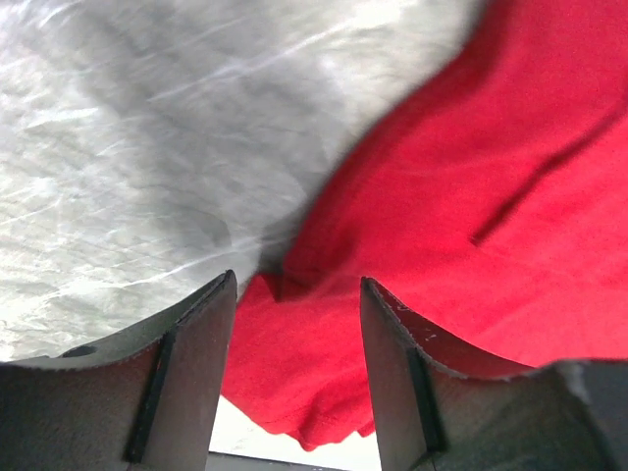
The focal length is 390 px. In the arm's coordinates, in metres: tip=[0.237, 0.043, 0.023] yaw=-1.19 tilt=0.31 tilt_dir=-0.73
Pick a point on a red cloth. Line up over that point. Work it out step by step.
Red cloth: at (481, 201)
Where the gripper would land: (288, 254)
Gap right in the image ≈ 0.085 m
Gap up in the image ≈ 0.014 m
Image right, in the arm's axes = (cos(yaw), sin(yaw)) = (cos(-1.19), sin(-1.19)) = (0.372, -0.928)
Image up, in the arm's axes = (-sin(yaw), cos(yaw)) = (0.928, 0.372)
Move = gap right · image right + gap up · image up = 0.085 · (0.372, -0.928) + 0.014 · (0.928, 0.372) = (0.045, -0.074) m
Goal = tip + move = (0.237, 0.043) + (0.045, -0.074) = (0.282, -0.031) m
Distance to move = √(0.045² + (-0.074)²) = 0.087 m
Lined up to begin with (within 0.02 m)? 0.087 ≥ 0.02, so no
